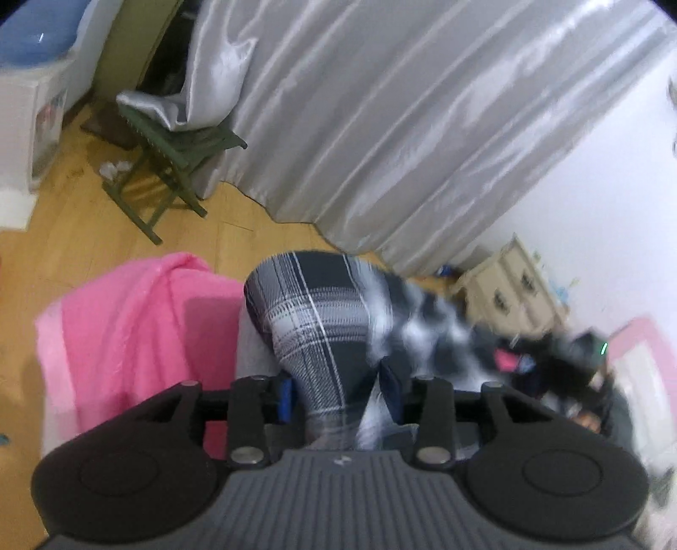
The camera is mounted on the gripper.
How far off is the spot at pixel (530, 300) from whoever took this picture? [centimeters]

Somewhere near 135.6 centimeters.

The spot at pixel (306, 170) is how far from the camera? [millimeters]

That's 1020 millimeters.

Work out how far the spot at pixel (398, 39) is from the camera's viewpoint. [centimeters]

I'd estimate 69.5 centimeters.

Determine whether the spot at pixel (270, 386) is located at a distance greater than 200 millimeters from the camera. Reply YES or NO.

NO

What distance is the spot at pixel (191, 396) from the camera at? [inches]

Roughly 3.2 inches from the viewpoint.

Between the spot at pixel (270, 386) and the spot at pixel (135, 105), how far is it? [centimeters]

My estimate is 81.0 centimeters.

